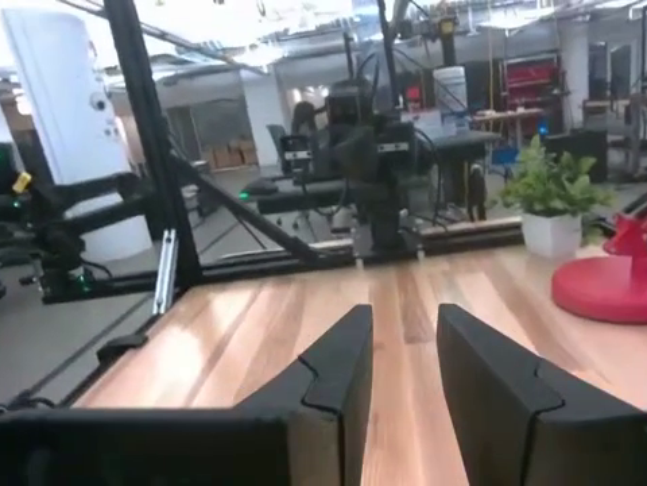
The z-distance from the camera to the spot at [580, 80] is 385.5 centimeters.
The camera is separated from the spot at [290, 323] by 59.2 centimeters.
Taking depth into account, the spot at [488, 292] and the spot at [241, 369] are 33.0 centimeters apart.
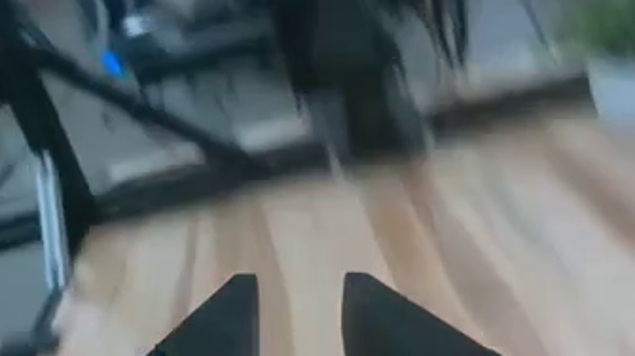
The z-distance from the camera to the spot at [175, 177] is 75.6 centimeters.
The camera is separated from the spot at [402, 218] by 59.8 centimeters.
Taking depth into account, the spot at [554, 345] and the spot at [175, 177] are 48.2 centimeters apart.
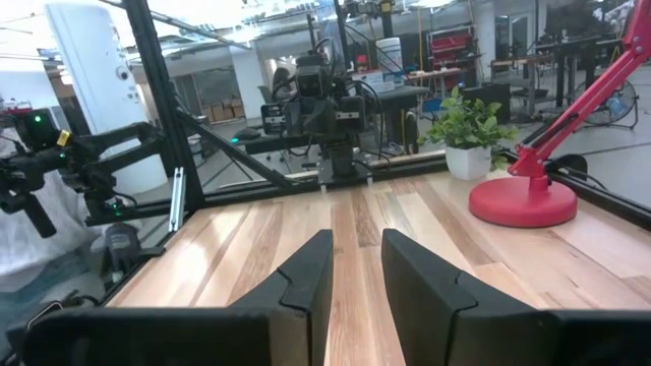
The z-distance from the camera to the spot at [511, 340] is 4.4 centimeters.
The camera is separated from the spot at [582, 288] by 33.8 centimeters.
Taking depth into account, the spot at [542, 179] and the spot at [119, 93] are 417.4 centimeters apart.
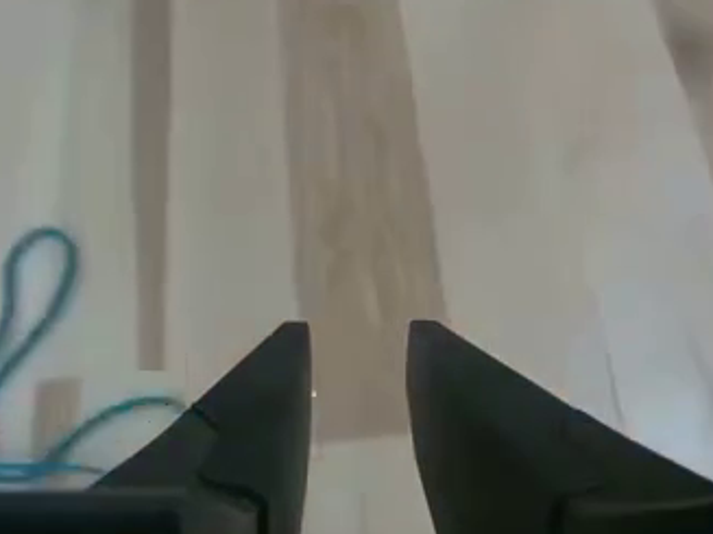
The z-distance from the camera to the spot at [565, 347] is 21.6 centimeters.
The camera is separated from the spot at [600, 116] by 24.1 centimeters.
Taking depth into account, the spot at [437, 175] and the spot at [565, 347] are 6.8 centimeters apart.
